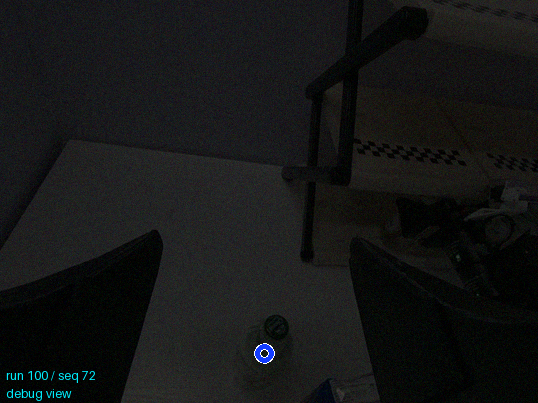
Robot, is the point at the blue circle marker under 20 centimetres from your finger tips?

No.

